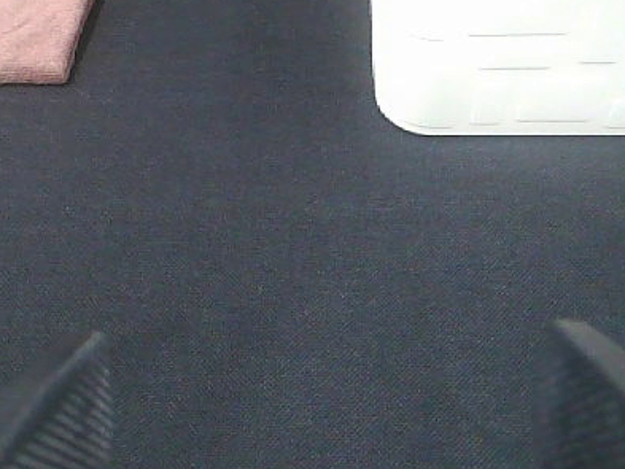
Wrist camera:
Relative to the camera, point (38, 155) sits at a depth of 451 millimeters.
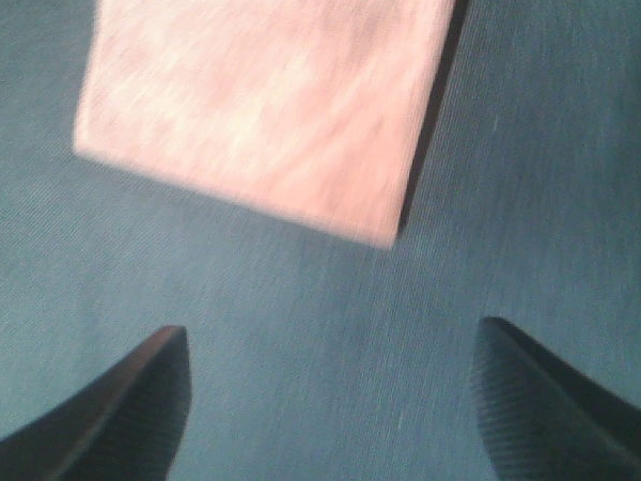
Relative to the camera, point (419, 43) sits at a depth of 203 millimeters.
